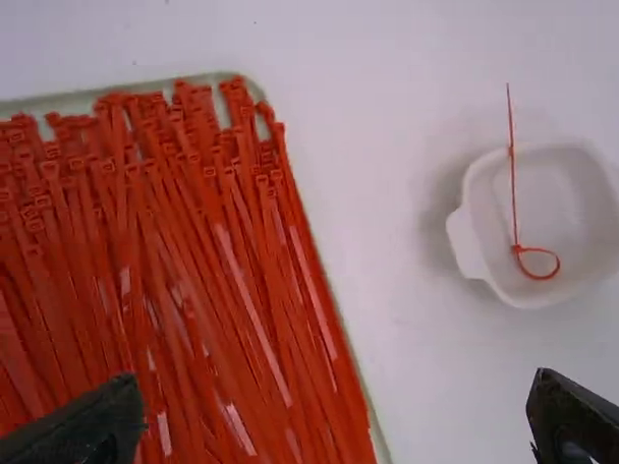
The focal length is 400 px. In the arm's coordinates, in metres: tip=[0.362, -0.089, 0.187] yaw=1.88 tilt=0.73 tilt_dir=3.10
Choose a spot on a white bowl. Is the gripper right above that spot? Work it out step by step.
White bowl: pixel (577, 200)
Spot straight below the gripper: (252, 357)
Error right in the picture ≈ 0.335 m
Error up in the picture ≈ 0.154 m
Picture right, in the arm's axes = (cos(yaw), sin(yaw)) = (cos(1.88), sin(1.88)) = (-0.304, 0.953)
Picture up, in the arm's axes = (-sin(yaw), cos(yaw)) = (-0.953, -0.304)
Move = error right * picture right + error up * picture up = 0.335 * (-0.304, 0.953) + 0.154 * (-0.953, -0.304) = (-0.249, 0.272) m
Goal = tip + move = (0.362, -0.089) + (-0.249, 0.272) = (0.113, 0.183) m
Distance to move = sqrt((-0.249)^2 + 0.272^2) = 0.369 m
Lined up (within 0.02 m)? 0.369 >= 0.02, so no
